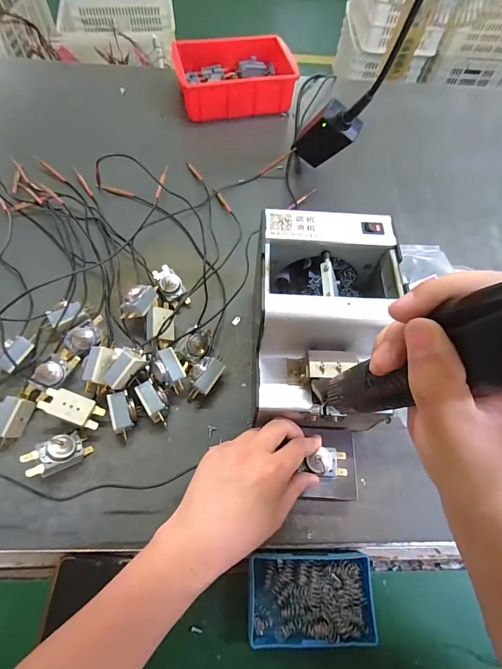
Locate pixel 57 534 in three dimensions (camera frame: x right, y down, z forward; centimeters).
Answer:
(-18.2, 18.9, 32.9)

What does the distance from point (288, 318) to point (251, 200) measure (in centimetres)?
31.0

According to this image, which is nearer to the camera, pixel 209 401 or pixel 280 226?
pixel 280 226

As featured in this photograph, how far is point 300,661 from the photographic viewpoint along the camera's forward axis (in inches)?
12.70

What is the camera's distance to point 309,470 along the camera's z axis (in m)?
0.328

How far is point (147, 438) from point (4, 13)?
7.170 ft

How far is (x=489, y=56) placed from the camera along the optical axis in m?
1.498

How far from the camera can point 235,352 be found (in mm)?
429

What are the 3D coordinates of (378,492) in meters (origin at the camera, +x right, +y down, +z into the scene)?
(0.132, 0.162, 0.358)

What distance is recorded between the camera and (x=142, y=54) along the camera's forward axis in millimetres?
1562

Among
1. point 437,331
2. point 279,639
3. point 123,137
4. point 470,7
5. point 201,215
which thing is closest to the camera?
point 437,331

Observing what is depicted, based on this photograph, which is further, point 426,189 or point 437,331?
point 426,189

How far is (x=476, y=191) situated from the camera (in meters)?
0.556

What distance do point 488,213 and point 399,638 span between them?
1.848 ft

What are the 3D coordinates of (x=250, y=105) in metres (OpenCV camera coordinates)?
(-0.001, -0.396, 0.603)

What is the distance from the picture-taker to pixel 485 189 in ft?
1.829

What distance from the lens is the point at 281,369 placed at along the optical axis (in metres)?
0.331

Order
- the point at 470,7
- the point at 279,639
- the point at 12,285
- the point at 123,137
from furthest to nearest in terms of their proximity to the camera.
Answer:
the point at 470,7 > the point at 123,137 > the point at 12,285 > the point at 279,639

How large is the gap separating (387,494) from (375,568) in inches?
3.44

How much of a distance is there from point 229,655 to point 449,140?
80.8cm

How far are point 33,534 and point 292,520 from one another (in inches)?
9.73

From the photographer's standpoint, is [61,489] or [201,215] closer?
[61,489]

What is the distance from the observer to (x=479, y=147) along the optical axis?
621 mm
